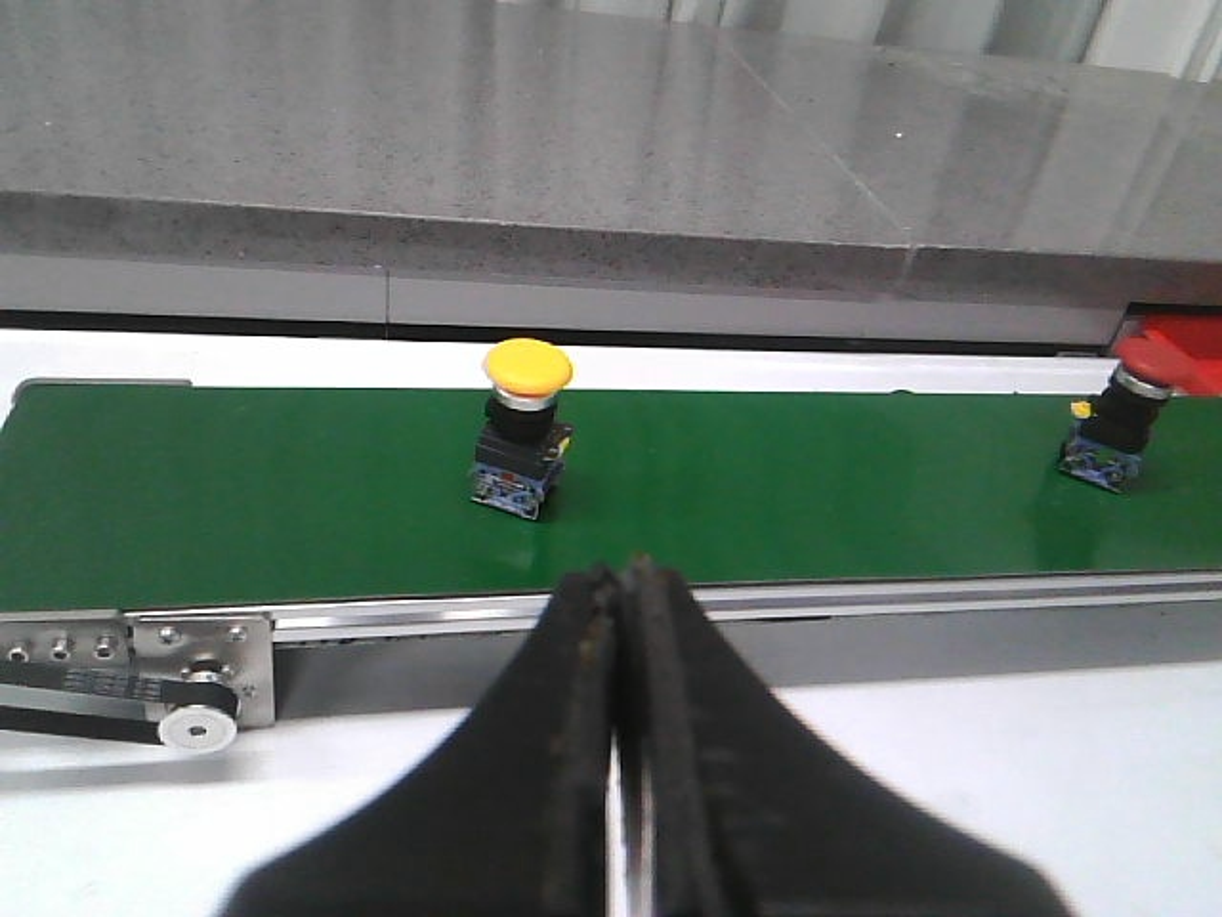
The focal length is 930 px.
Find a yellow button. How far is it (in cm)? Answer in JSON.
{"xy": [527, 367], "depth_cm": 39.4}
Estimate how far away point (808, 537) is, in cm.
44.2
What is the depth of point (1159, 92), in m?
1.235
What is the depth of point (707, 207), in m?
0.692
